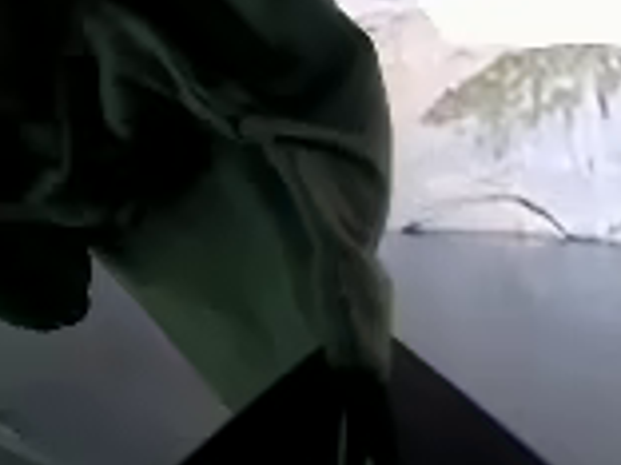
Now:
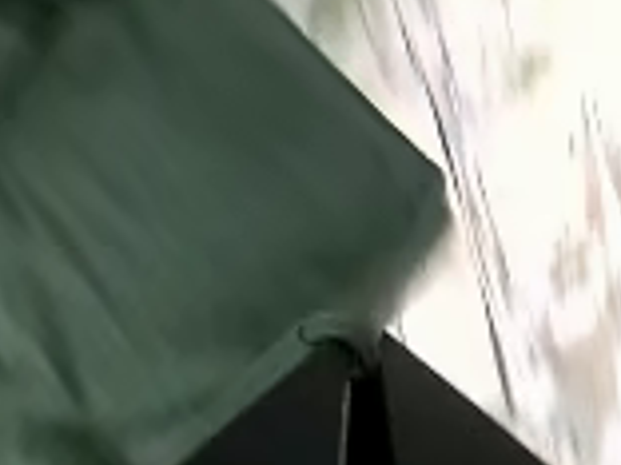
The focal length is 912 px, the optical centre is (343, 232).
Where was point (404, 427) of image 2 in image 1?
on the gripper
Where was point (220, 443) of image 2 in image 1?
on the gripper
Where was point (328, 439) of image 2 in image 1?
on the gripper
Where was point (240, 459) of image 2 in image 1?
on the gripper
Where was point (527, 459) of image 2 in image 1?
on the gripper
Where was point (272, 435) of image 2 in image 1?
on the gripper
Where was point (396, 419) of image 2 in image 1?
on the gripper
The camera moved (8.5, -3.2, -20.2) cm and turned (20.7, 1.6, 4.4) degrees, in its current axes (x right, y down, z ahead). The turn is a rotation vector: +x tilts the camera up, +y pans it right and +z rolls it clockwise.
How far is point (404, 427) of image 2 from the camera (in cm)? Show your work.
Match in image 1: it moves with the camera, so can't triangulate
Depth by eye ≈ 12.1 cm
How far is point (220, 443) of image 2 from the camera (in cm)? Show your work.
Match in image 1: it moves with the camera, so can't triangulate
Depth by eye ≈ 11.7 cm
